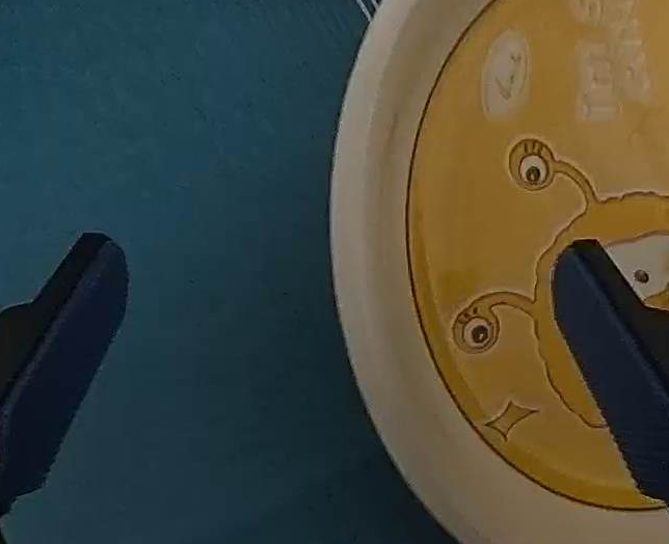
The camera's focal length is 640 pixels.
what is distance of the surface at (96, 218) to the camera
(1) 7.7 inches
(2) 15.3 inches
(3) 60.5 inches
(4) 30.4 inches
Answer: 1
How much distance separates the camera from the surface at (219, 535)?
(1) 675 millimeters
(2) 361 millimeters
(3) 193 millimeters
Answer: 3
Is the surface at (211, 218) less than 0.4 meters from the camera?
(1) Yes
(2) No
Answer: 1
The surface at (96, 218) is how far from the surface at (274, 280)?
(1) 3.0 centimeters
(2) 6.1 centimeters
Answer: 2
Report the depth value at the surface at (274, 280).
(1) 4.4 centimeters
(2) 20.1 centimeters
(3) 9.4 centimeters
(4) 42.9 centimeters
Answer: 2
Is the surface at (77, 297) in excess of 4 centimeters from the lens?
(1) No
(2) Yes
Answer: 2
